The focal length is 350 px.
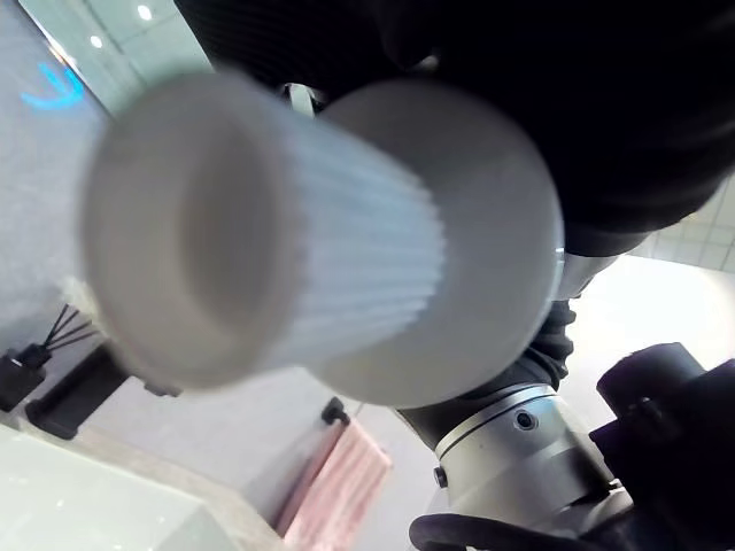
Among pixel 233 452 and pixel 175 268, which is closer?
pixel 175 268

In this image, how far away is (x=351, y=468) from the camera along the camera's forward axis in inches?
37.06

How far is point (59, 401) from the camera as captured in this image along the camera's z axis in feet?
1.37

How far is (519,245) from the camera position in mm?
91

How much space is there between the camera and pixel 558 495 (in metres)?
0.17

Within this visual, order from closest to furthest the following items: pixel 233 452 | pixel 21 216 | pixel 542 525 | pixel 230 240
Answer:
pixel 230 240 → pixel 542 525 → pixel 21 216 → pixel 233 452

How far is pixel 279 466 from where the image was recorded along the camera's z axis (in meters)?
0.85

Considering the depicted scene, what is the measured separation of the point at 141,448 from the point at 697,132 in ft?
2.51

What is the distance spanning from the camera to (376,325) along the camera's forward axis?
0.08m

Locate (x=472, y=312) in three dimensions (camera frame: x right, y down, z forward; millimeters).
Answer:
(26, 7, 94)

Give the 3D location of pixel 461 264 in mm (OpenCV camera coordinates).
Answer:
(23, -6, 93)

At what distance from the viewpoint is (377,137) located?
9.4 centimetres

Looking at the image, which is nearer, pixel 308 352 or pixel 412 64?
pixel 308 352

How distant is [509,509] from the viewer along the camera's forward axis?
176 mm

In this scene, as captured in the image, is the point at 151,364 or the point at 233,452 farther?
the point at 233,452

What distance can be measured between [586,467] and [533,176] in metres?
0.16

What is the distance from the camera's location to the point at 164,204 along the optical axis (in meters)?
0.07

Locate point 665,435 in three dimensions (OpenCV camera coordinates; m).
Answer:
(0.112, 0.058, 0.135)

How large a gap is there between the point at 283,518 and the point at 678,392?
0.95 metres

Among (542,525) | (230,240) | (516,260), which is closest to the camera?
(230,240)

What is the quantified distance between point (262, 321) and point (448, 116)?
7.1 cm

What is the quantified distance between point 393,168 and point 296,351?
0.05 metres

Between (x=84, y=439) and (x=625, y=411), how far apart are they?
0.64 m
